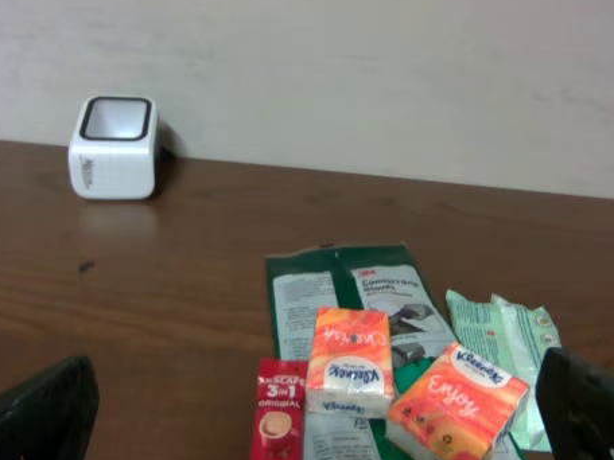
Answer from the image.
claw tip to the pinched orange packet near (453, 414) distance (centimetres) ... 17.6
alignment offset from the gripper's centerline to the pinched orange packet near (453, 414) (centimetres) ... 7.8 right; 11.9 down
